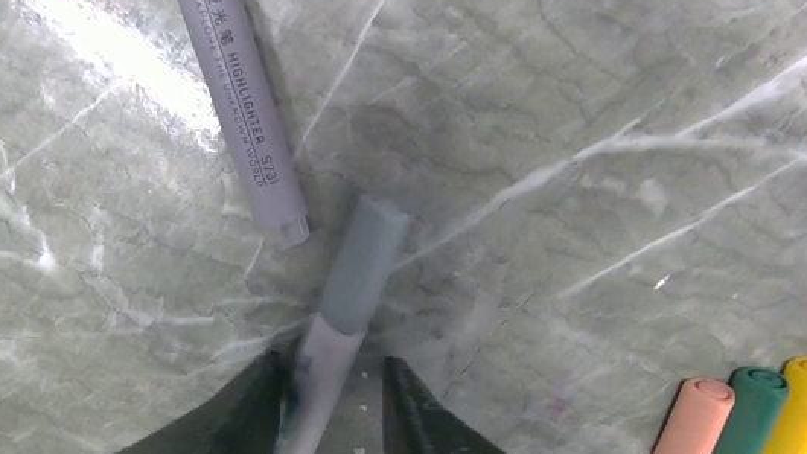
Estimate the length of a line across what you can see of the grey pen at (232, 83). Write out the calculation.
Actual span ≈ 1.1 cm
Edge pixels: (210, 91), (264, 74)
Span in pixels = √((264 − 210)² + (91 − 74)²) = 57 px
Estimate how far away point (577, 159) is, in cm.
12.9
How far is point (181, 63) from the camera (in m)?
0.118
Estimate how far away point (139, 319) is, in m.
0.145
